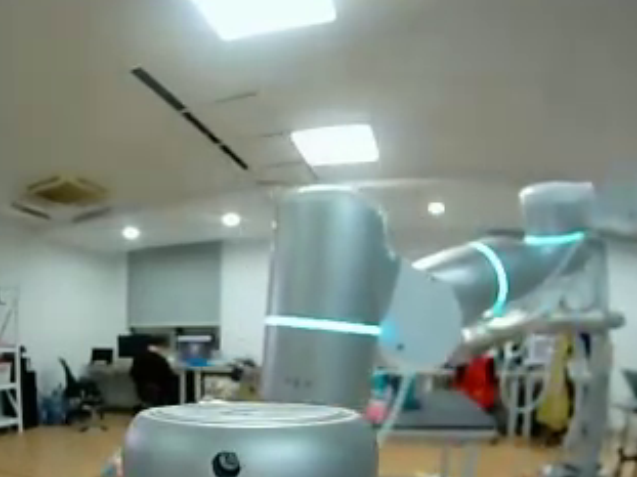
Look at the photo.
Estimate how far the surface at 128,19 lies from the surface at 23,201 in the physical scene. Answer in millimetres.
About 3009 millimetres.
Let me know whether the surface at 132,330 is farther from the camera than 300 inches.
No.
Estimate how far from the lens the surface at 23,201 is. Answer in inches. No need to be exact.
Roughly 153 inches.
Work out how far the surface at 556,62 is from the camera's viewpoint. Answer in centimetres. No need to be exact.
221 centimetres.
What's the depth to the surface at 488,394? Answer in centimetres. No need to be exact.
That's 390 centimetres.
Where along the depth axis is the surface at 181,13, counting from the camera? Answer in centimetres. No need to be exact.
Roughly 193 centimetres.
